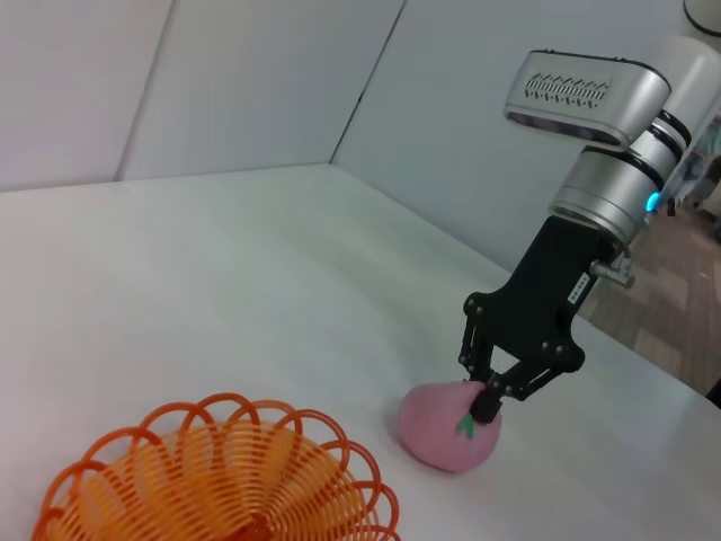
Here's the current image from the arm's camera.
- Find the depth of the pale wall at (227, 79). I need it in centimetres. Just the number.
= 60.7
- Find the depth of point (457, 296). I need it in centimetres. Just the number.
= 68.3
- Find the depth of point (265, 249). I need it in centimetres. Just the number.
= 58.8
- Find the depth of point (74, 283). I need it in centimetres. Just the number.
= 43.1
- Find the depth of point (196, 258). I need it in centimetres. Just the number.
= 52.3
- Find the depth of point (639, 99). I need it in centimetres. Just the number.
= 33.6
